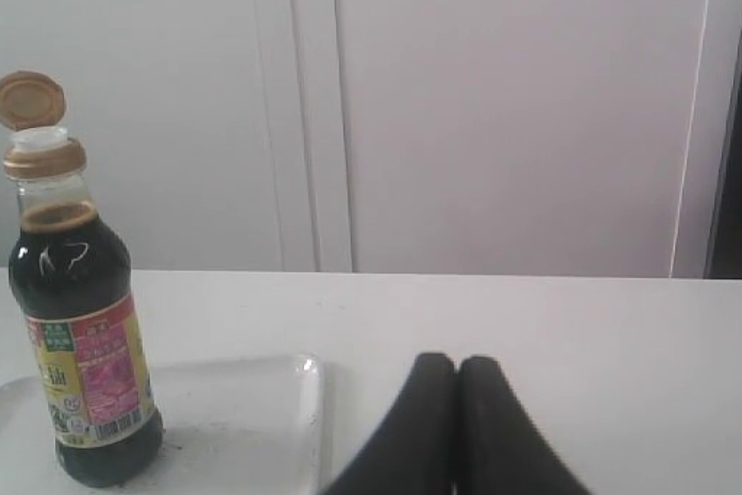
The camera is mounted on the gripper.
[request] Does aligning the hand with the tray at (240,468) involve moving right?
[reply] no
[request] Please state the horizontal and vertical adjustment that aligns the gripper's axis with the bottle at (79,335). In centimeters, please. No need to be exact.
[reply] left by 22 centimeters, down by 14 centimeters
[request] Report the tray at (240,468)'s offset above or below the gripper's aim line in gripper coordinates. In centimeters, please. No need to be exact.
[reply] down by 26 centimeters
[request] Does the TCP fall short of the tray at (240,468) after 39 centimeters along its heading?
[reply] no
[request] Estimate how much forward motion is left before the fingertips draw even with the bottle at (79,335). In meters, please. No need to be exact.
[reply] 0.28 meters
